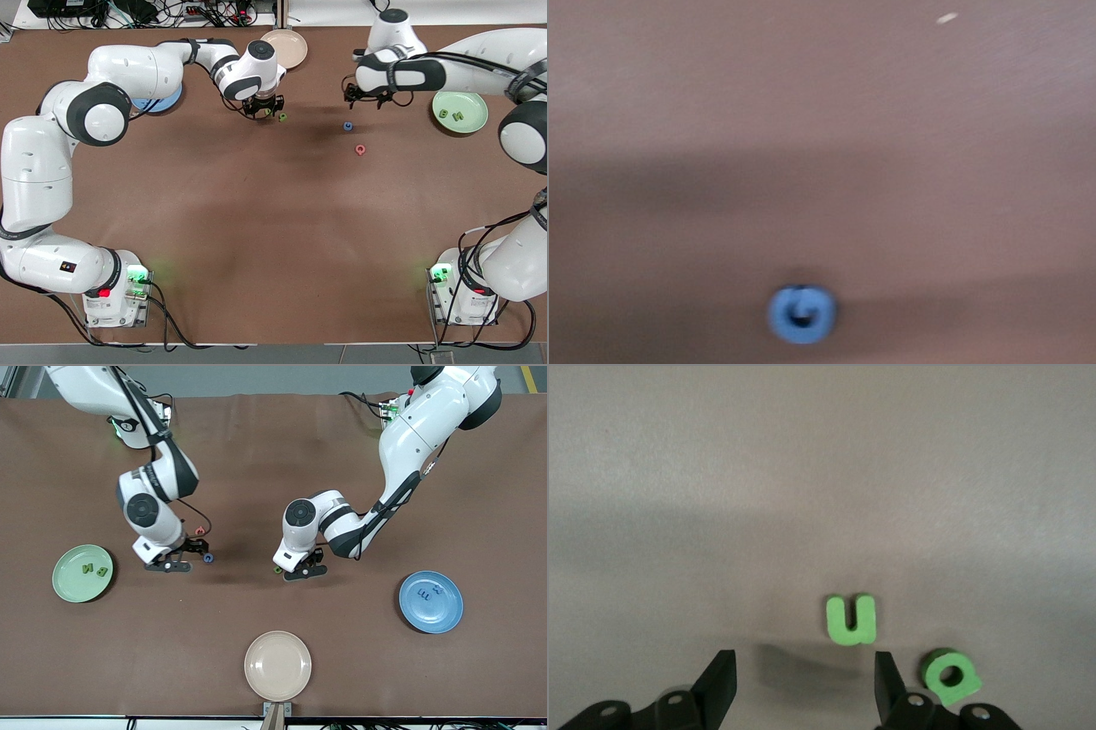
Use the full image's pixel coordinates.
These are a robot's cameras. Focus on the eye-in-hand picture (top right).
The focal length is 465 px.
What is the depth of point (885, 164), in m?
0.23
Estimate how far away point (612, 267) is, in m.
0.24
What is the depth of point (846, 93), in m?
0.22
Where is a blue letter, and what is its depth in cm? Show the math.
Location: (802, 314)
Edges: (768, 314), (835, 314)
Size in the image = 835 - 768 = 67 px
Actual size: about 3.4 cm
Distance from the camera = focal length * actual size / size in the image = 465 * 3.4 / 67 = 23.6 cm
